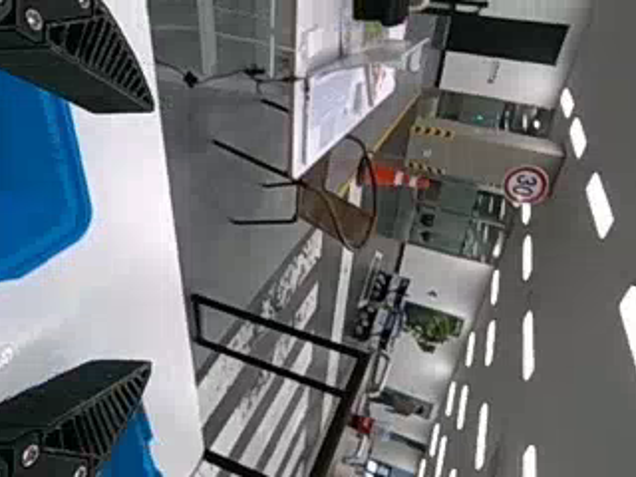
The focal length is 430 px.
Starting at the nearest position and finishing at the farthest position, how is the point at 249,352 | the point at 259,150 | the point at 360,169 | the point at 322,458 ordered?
the point at 322,458 < the point at 259,150 < the point at 249,352 < the point at 360,169

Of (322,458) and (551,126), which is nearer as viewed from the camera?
(322,458)

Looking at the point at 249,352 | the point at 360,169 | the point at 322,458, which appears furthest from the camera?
the point at 360,169

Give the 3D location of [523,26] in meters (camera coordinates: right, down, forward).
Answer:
(4.125, -4.260, 8.624)

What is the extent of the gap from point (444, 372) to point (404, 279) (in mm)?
2255

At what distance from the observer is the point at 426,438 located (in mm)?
9189

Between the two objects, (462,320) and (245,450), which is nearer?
(245,450)

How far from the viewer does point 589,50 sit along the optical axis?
25.081 ft

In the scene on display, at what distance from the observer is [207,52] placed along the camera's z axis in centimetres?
120.6

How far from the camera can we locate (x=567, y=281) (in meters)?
5.50

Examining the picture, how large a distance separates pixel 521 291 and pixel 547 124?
3.95 meters

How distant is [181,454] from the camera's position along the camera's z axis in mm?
815

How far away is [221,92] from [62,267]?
5.641ft

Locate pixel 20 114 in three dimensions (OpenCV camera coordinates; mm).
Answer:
(-214, -90, 303)

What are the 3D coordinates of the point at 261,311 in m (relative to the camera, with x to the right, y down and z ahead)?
(-0.425, 0.543, 3.215)

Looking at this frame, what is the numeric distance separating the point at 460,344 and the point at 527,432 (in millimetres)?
4357

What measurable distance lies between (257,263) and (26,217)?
261.4 centimetres

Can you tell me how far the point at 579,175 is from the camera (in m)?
6.25

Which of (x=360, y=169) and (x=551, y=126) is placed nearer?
(x=360, y=169)

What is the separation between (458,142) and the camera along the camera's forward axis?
7928 millimetres

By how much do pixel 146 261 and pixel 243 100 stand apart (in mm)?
1788

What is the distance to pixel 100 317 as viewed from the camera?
1.671ft

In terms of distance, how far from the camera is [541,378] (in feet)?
17.80
